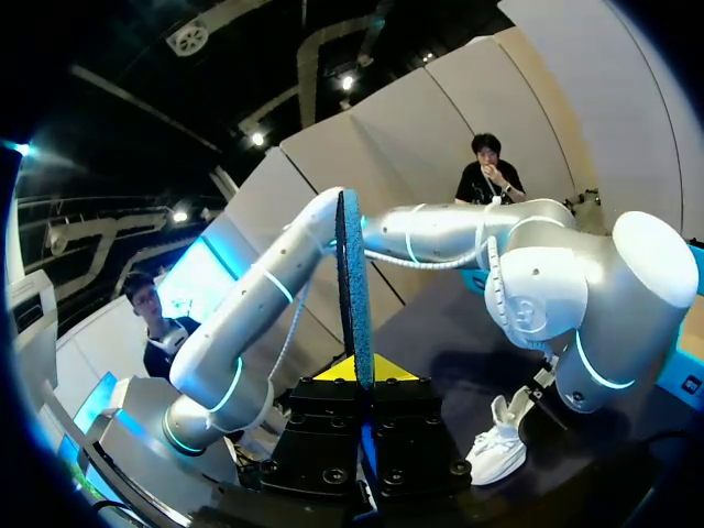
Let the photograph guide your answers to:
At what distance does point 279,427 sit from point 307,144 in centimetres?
188.3

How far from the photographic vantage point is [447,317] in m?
0.802

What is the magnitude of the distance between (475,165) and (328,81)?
4.305 meters

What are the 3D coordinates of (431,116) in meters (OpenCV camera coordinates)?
(0.552, -1.322, 1.608)

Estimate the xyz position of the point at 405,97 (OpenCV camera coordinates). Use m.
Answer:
(0.325, -1.473, 1.550)

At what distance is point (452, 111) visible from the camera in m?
1.571

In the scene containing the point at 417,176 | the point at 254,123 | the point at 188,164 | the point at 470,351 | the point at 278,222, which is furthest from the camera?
the point at 254,123

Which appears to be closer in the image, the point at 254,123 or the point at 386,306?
the point at 386,306

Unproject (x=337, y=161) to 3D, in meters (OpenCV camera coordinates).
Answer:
(-0.226, -0.826, 1.603)

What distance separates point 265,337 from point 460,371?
1906 mm

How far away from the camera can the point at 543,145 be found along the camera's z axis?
146.2 centimetres

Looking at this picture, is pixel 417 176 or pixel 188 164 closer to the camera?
pixel 417 176

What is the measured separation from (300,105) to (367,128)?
134.27 inches

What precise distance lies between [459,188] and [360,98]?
3901 millimetres

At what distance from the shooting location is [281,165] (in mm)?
1452

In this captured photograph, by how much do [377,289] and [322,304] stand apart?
0.544 m

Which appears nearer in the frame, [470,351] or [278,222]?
[470,351]

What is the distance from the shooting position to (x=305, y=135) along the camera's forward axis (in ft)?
4.816

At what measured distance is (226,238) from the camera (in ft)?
5.686

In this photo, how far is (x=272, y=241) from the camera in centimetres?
178.5

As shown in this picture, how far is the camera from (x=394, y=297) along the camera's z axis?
73.91 inches

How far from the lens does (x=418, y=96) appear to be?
5.033 ft

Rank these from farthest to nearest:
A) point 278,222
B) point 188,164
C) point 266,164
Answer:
point 188,164 → point 278,222 → point 266,164
